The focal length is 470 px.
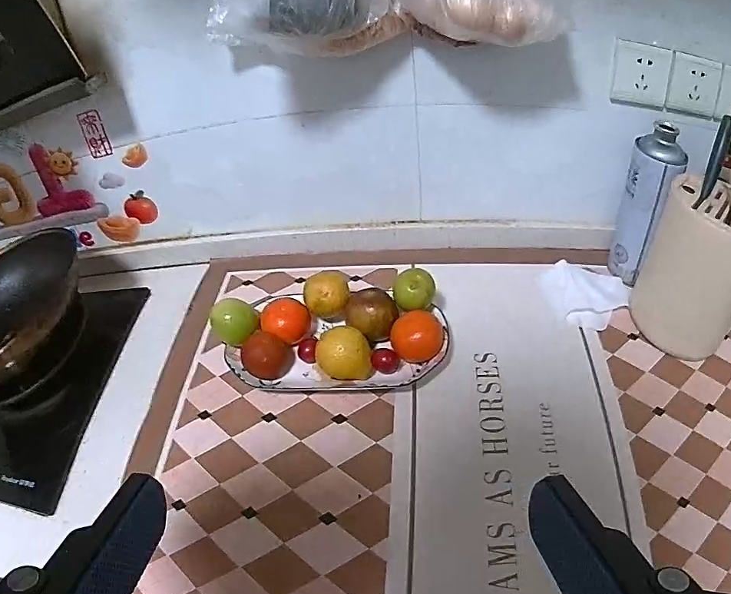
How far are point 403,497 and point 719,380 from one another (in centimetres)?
44.2

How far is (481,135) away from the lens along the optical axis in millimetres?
596

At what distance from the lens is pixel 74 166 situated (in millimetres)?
637

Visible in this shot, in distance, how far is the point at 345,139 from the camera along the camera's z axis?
2.012 ft

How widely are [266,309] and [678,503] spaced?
529mm

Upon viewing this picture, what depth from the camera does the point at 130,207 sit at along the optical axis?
69.4 centimetres

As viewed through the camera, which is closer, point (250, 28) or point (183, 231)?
point (250, 28)

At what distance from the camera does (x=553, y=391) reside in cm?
51.0

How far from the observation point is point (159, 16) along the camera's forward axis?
48.4 cm

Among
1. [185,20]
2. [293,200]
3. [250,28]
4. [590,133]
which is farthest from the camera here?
[293,200]

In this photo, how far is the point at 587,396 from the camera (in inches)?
19.61

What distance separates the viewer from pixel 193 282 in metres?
0.719

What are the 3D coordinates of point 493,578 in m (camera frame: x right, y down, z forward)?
(0.120, 0.251, 0.363)

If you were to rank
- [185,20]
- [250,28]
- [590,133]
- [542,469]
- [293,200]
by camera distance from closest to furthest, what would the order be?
[250,28] < [542,469] < [185,20] < [590,133] < [293,200]

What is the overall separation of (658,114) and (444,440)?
0.523 m

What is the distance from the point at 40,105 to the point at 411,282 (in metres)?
0.531

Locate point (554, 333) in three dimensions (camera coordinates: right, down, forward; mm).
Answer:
(243, 42, 575)

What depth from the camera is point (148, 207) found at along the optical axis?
695 mm

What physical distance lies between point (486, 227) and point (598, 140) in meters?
0.215

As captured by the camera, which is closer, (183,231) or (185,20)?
(185,20)

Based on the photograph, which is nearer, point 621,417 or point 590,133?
point 621,417

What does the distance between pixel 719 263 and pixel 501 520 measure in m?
0.371

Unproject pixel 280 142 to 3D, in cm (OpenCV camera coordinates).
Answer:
(-11.3, -21.3, 61.9)
